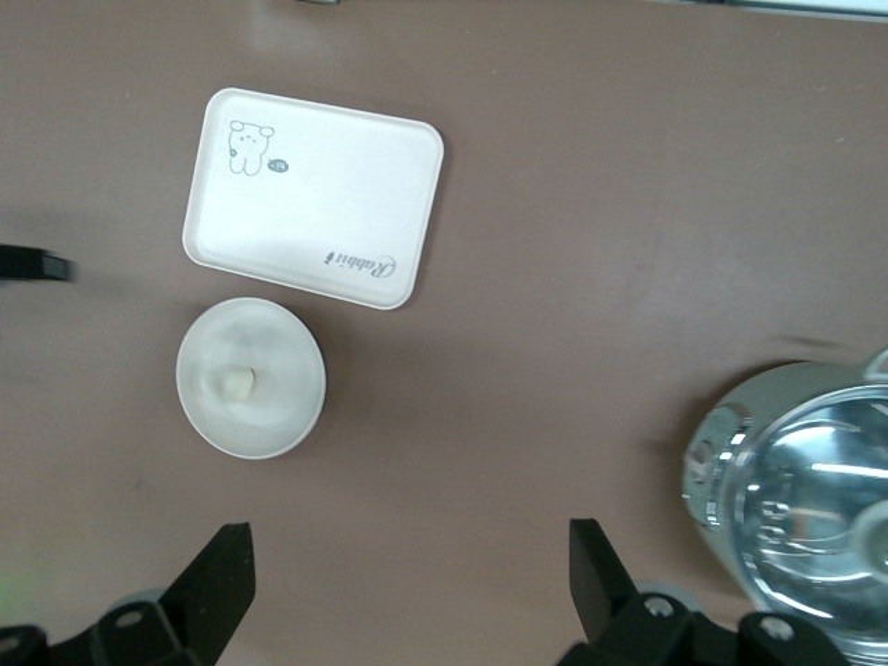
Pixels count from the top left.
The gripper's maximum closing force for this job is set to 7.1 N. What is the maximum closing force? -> The maximum closing force is 7.1 N.
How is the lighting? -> Fairly dim, with reflections on the clear lid
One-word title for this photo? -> Tabletop
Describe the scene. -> A white rectangular tray with a cartoon animal drawing and a small round white dish or lid sit on a brown surface. A pale pot with a clear lid is at the right. Black gripper fingers reach in from the bottom edge.
Determine the physical width of the plate seen at (278, 416). Give it in cm. Reply in plain English. -> The plate seen at (278, 416) is approximately 19.9 centimetres in width.
